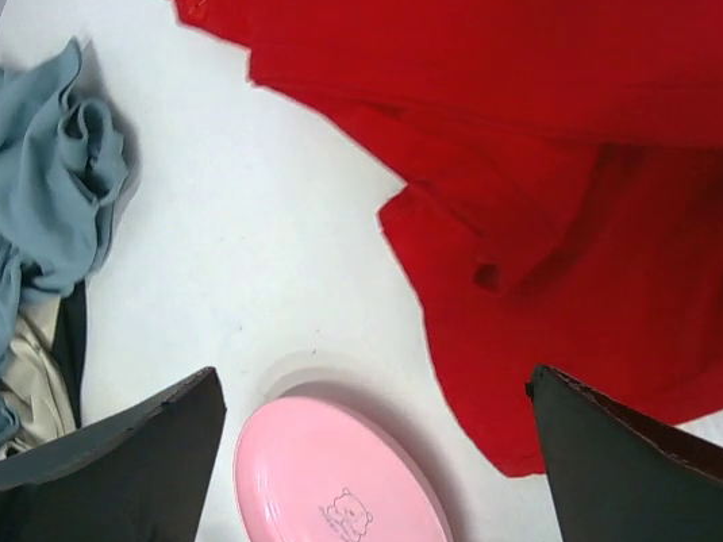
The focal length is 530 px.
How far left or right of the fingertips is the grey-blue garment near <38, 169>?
Left by 28.6 centimeters
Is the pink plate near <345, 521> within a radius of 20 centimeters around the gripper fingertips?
No
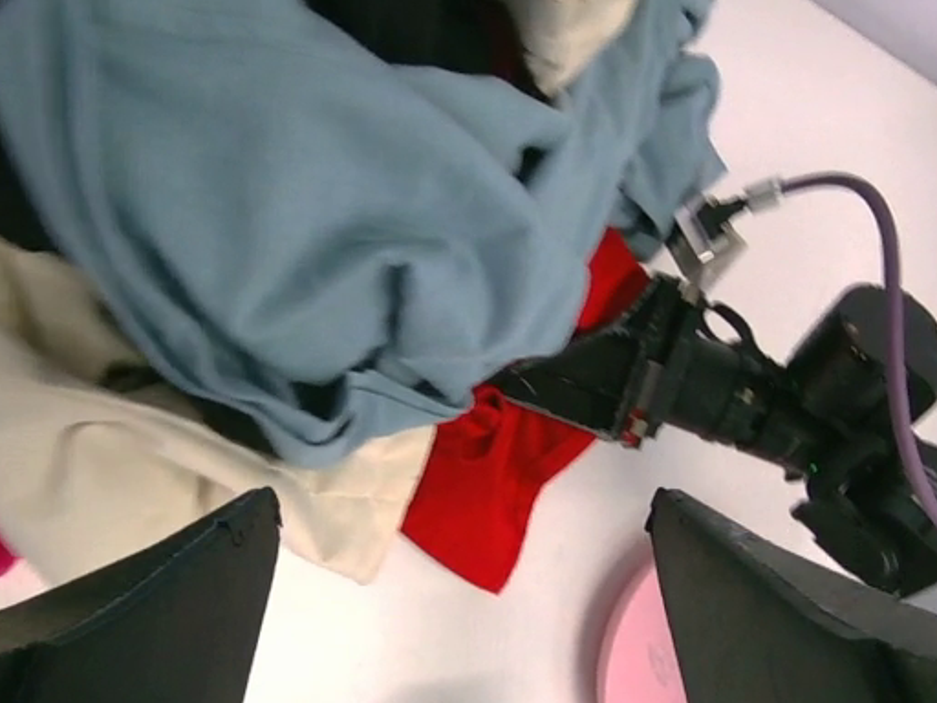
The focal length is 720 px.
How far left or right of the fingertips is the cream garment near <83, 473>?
Left by 11.2 centimeters
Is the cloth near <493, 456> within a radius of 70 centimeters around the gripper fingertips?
Yes
